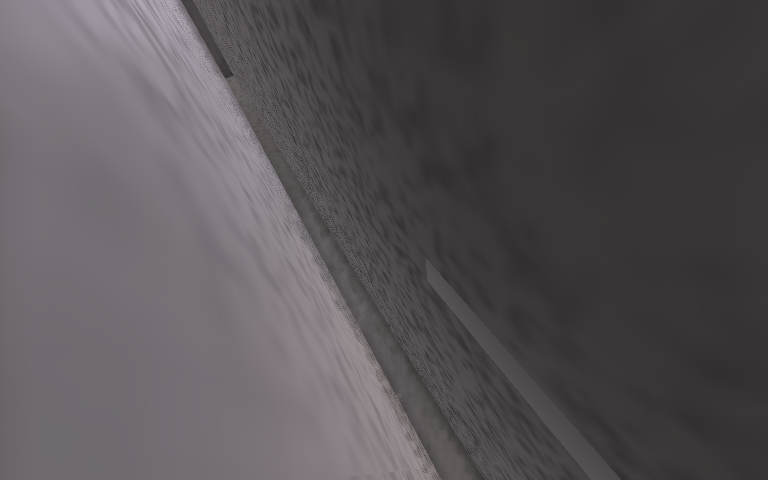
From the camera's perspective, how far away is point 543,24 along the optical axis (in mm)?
101

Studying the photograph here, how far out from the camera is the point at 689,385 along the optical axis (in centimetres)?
12.1

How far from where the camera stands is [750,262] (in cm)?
8.3

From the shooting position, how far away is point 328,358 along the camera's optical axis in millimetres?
195

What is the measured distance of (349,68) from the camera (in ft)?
0.90

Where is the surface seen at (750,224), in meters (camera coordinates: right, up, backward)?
(0.104, 0.004, -0.079)

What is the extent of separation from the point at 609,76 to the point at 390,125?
186 mm

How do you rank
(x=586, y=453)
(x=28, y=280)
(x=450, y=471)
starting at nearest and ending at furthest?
(x=28, y=280)
(x=586, y=453)
(x=450, y=471)

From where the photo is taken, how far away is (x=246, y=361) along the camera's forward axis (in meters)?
0.08

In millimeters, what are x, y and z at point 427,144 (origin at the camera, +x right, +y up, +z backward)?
(33, 73, -215)

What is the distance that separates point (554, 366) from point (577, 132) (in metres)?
0.18

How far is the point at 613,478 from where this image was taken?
0.707 feet

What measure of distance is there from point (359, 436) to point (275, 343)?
0.303ft

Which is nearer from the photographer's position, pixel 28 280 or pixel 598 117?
pixel 28 280

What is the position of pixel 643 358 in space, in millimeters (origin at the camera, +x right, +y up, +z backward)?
(125, -57, -135)

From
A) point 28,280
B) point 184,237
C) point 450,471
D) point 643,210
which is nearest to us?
point 28,280

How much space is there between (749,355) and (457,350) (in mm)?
379

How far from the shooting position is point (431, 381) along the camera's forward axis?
1005 millimetres

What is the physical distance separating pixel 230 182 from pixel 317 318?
0.424 feet

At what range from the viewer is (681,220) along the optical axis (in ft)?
0.31

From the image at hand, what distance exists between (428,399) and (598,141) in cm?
138.2

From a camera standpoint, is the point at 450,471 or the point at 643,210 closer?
the point at 643,210

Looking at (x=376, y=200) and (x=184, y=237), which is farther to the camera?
(x=376, y=200)
